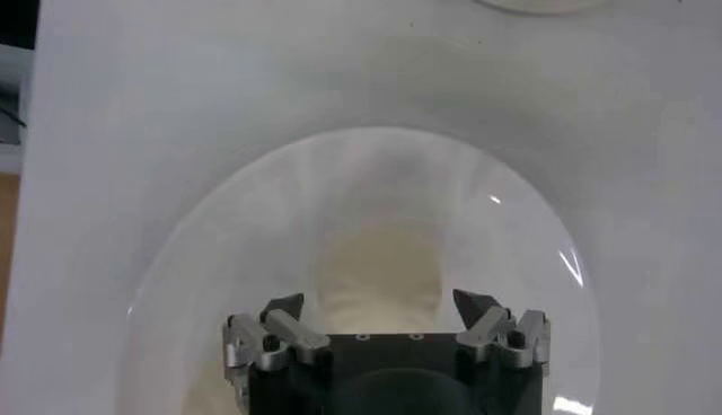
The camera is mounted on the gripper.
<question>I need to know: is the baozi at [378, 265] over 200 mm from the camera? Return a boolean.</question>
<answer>True</answer>
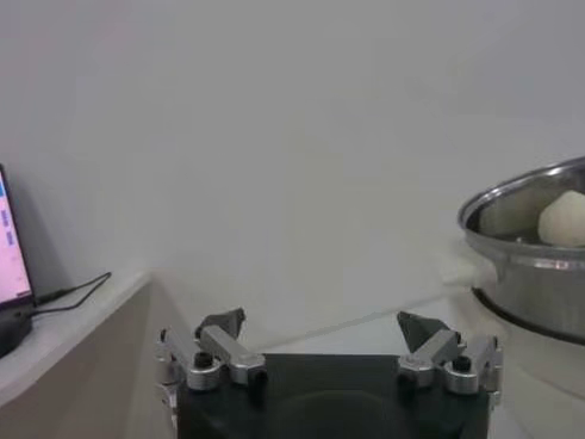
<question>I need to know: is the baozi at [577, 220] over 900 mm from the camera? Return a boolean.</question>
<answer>False</answer>
